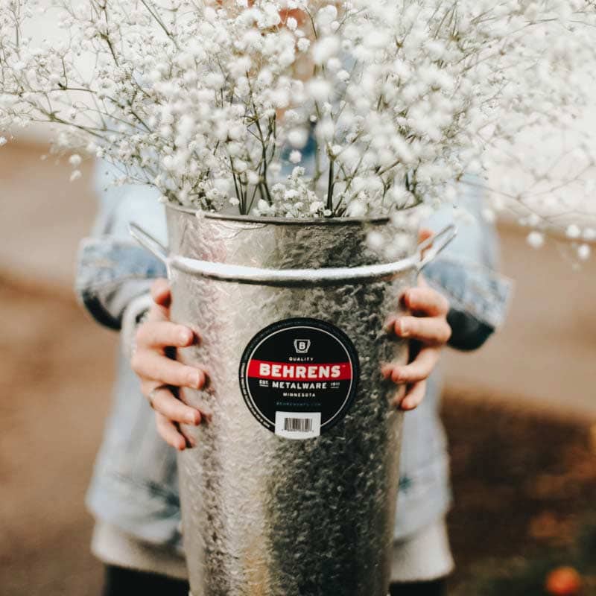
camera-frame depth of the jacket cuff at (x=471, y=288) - 45 in
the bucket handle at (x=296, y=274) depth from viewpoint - 33 in
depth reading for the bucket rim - 32 in
